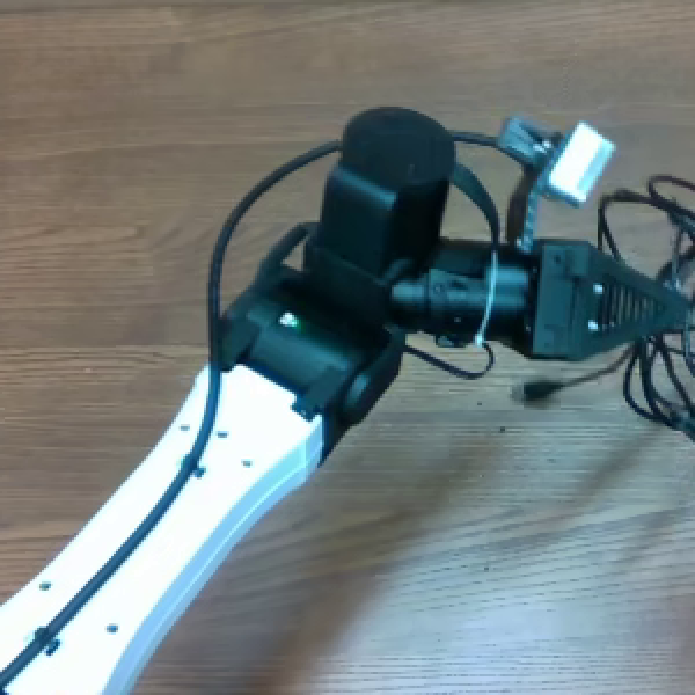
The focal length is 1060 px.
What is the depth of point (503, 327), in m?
0.585
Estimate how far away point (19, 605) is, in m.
0.427
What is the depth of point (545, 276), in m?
0.556
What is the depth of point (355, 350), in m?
0.520
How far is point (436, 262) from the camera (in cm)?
57.3
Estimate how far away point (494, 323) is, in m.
0.583
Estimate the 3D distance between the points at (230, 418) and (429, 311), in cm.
13.6
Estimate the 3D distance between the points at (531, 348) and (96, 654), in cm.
26.2
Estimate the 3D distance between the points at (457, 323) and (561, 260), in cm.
6.8
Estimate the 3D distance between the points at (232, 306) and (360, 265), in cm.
7.1
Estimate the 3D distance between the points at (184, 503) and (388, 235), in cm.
15.8
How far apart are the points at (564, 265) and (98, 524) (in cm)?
26.4
